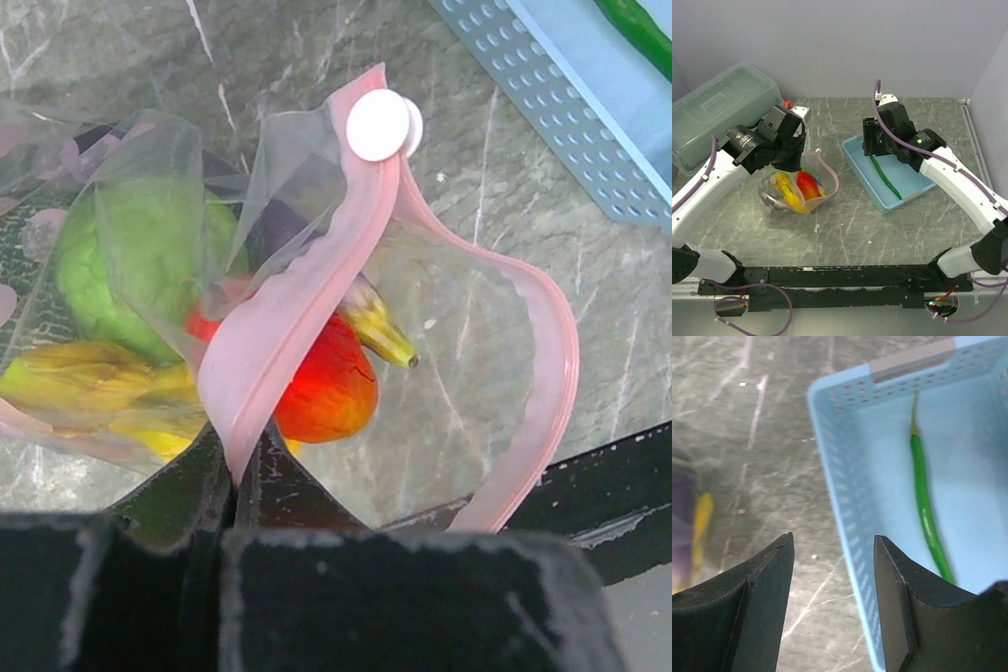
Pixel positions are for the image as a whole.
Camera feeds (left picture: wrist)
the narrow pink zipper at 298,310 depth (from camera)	122 millimeters
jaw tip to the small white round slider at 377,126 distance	73 millimeters
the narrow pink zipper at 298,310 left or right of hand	right
